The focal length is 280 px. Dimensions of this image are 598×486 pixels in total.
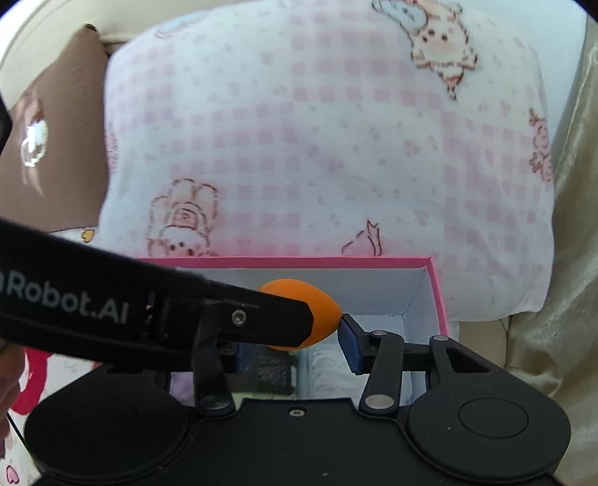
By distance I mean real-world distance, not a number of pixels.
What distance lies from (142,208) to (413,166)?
0.309m

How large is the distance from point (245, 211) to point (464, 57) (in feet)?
0.942

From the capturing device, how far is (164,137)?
27.3cm

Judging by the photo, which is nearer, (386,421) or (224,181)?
(386,421)

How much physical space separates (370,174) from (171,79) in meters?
0.252

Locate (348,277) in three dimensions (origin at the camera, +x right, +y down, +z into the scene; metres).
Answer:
(0.045, 0.017, 0.239)

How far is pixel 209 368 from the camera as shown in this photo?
0.069m

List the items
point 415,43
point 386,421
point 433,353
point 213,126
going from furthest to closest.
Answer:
point 213,126 → point 415,43 → point 433,353 → point 386,421

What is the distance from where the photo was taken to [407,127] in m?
0.226

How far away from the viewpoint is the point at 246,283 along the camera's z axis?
261 mm

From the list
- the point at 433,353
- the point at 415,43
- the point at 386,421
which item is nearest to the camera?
the point at 386,421

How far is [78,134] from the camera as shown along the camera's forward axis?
30.3 centimetres

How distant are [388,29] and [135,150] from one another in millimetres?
319

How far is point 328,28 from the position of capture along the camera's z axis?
0.202 m

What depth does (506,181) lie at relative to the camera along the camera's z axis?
22.0 cm

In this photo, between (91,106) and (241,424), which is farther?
(91,106)

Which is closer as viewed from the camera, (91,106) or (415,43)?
(415,43)

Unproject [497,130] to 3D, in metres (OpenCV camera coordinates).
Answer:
(0.204, -0.129, 0.205)

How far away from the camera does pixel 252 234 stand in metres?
0.287

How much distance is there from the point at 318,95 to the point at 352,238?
0.473 feet

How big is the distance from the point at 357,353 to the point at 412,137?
0.216 meters

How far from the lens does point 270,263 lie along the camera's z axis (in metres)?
0.234

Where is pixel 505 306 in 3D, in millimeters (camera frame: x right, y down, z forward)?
(259, 61, 269)
